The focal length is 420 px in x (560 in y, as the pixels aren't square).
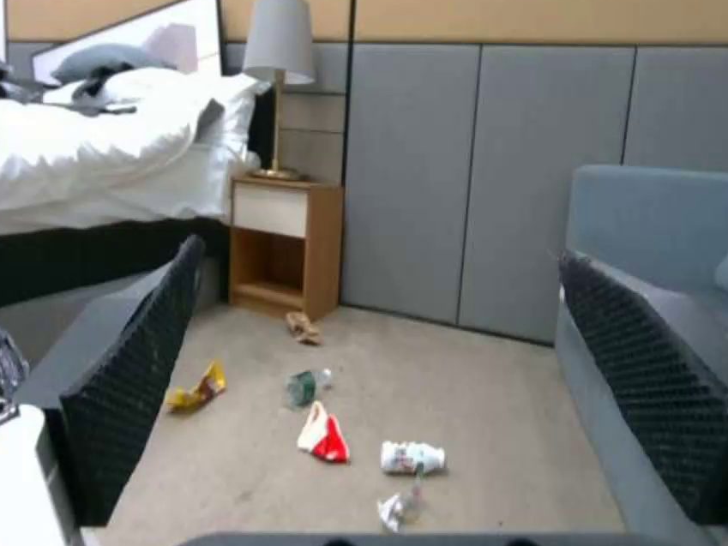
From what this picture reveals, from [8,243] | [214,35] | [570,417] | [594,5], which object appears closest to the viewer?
[8,243]

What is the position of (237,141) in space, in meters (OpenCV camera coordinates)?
(-0.545, -0.421, 1.781)

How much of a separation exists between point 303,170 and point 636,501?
5.208ft

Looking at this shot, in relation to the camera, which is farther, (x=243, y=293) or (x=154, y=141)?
(x=243, y=293)

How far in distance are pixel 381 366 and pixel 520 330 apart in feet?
2.369

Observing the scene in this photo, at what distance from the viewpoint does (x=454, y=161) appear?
1811mm

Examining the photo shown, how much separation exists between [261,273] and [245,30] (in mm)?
887

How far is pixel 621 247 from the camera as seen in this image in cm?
145.1

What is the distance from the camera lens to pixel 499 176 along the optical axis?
5.794 ft

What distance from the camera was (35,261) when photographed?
1035mm

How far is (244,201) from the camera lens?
1.737 meters

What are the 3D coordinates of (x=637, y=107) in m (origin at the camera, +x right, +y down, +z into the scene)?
(1.040, -0.472, 1.604)

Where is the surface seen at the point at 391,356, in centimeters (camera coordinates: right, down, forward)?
(9.7, 22.4, 150.3)

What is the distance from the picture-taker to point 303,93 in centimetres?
193.5

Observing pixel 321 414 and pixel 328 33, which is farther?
pixel 328 33

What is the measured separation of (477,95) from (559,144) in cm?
36.0

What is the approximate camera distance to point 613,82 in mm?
1616

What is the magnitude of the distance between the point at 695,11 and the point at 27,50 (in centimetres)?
331.9

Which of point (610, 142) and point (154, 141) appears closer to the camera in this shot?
point (154, 141)

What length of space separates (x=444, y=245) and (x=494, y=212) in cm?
23.4

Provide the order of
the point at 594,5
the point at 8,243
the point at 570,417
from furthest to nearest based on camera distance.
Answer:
the point at 594,5 > the point at 570,417 > the point at 8,243

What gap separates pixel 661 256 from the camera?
4.604 feet

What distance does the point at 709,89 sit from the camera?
1.538 meters
